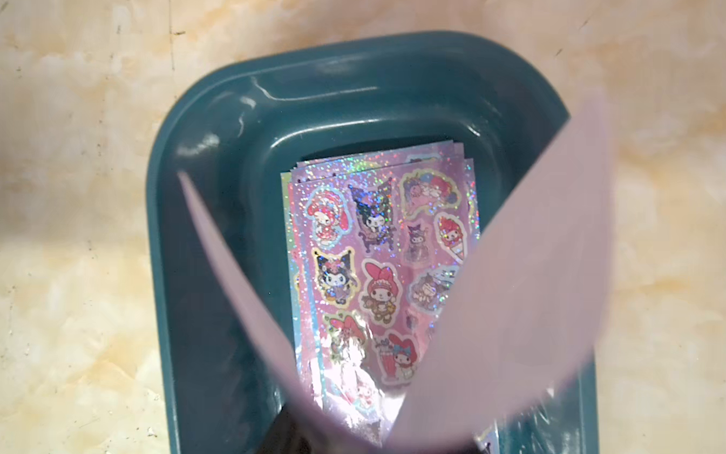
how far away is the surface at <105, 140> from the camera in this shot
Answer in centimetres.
Estimated at 22.5 centimetres.

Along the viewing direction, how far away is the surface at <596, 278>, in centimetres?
It's 17.7 centimetres away.

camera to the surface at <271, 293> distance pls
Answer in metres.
That's 0.205 metres.

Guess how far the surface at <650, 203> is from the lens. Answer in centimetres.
Its depth is about 16.8 centimetres.

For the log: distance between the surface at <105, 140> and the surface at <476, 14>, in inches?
Approximately 9.0 inches.

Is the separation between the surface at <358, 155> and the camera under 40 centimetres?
yes

